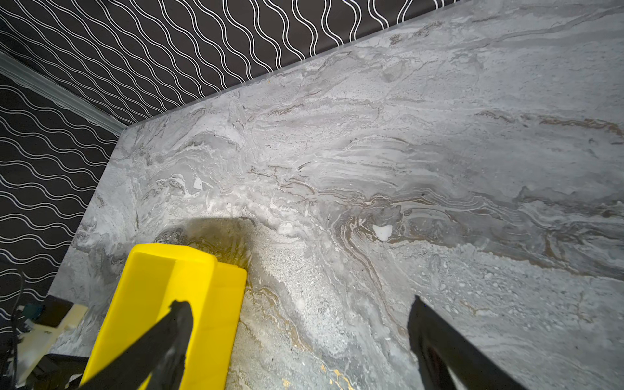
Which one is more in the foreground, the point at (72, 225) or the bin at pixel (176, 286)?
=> The bin at pixel (176, 286).
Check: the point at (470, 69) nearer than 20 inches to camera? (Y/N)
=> Y.
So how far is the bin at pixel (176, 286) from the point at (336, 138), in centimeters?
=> Approx. 34.0 centimeters.
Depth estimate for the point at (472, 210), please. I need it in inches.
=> Approx. 8.6 inches.
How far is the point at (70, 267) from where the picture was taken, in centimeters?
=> Approx. 55.6 centimeters.
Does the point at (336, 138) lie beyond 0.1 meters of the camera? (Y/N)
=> Y.
